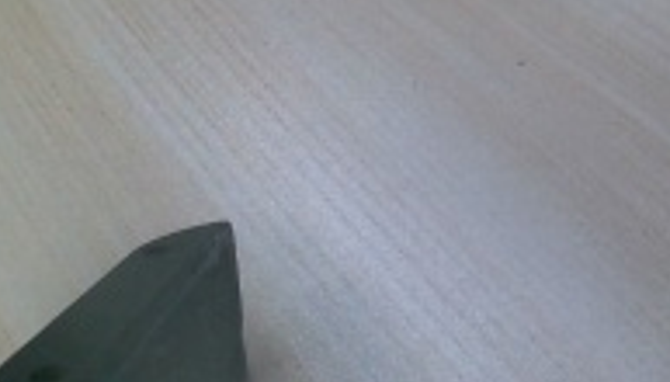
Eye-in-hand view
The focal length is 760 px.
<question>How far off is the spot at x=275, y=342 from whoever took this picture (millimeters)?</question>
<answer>about 108 mm</answer>
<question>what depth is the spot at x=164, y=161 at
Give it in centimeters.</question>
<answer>about 12.7 cm</answer>
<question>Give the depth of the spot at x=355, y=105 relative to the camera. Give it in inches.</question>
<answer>about 5.0 in</answer>
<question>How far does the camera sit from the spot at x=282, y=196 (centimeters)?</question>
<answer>about 12.0 cm</answer>
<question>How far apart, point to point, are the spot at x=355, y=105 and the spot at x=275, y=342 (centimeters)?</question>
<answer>about 4.2 cm</answer>
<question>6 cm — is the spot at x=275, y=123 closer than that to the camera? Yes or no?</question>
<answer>no</answer>
